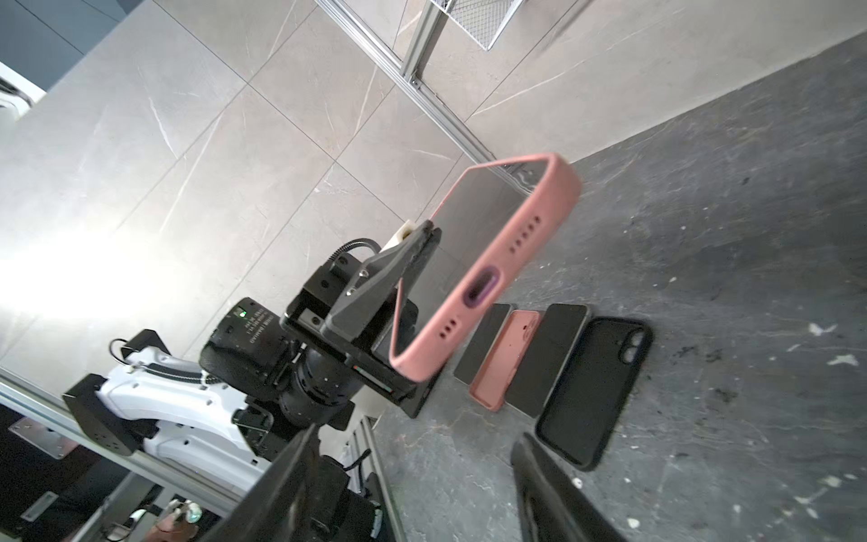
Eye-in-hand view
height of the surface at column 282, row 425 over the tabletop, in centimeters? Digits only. 24.0
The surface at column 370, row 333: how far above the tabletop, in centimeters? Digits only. 24.3
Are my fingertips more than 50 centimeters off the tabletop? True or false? false
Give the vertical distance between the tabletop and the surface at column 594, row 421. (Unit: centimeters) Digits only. 0.0
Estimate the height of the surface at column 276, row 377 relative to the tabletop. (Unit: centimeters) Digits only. 26.9
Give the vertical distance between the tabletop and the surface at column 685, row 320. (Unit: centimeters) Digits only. 0.0
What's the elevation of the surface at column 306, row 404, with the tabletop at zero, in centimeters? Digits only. 23.8
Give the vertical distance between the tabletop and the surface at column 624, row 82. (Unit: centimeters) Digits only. 7.6
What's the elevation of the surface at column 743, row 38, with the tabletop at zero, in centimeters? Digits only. 4.2
